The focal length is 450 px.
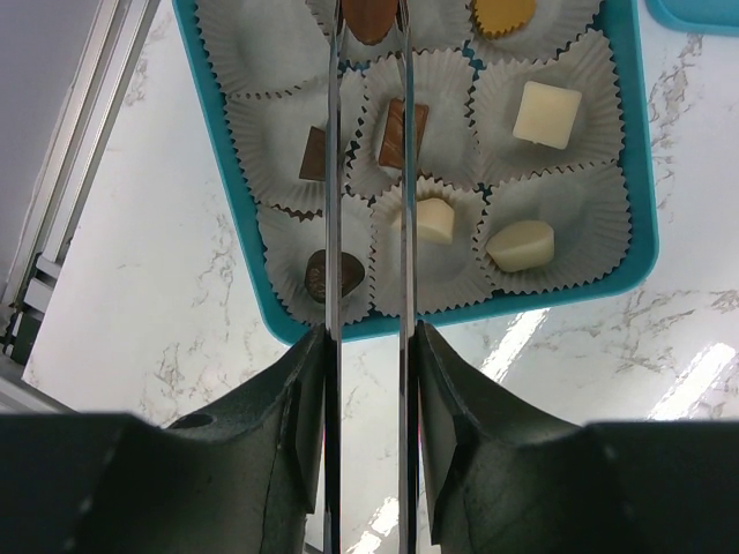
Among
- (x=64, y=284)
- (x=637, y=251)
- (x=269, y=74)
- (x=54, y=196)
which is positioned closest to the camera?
(x=637, y=251)

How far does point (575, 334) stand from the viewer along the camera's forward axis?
10.36 inches

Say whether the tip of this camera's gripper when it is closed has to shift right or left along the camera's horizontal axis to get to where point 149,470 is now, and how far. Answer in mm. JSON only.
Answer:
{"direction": "left", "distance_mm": 18}

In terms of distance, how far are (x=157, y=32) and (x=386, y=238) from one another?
0.17 m

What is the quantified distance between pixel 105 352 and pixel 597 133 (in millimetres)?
326

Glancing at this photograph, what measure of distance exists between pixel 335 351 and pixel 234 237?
0.533 ft

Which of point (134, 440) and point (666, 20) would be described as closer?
point (134, 440)

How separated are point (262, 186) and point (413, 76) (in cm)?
9.5

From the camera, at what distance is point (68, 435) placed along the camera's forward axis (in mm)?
34

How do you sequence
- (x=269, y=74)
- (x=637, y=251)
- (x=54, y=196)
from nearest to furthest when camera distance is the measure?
1. (x=637, y=251)
2. (x=269, y=74)
3. (x=54, y=196)

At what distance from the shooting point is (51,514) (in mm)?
31

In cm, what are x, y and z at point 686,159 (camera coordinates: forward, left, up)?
(23.4, -16.2, 6.2)

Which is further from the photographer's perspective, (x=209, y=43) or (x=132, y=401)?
(x=132, y=401)

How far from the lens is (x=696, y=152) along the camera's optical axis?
233 millimetres

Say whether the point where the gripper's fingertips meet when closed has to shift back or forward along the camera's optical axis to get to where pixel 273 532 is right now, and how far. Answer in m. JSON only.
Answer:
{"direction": "back", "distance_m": 0.077}

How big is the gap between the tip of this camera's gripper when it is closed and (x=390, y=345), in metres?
0.13

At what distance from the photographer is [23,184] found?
319 mm

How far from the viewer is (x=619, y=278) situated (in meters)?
0.21

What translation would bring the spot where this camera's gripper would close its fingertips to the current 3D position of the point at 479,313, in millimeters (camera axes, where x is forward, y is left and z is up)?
(69, -52, 2)

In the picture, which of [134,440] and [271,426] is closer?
[134,440]

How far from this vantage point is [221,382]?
0.981 ft

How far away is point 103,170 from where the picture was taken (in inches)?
10.78

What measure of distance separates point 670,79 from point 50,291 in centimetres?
40.4

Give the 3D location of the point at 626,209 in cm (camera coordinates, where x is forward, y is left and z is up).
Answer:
(21.6, -12.0, 3.3)

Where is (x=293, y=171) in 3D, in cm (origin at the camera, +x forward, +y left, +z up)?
(24.4, 4.4, 5.8)

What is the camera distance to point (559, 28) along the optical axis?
0.707ft

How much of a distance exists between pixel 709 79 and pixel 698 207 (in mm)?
64
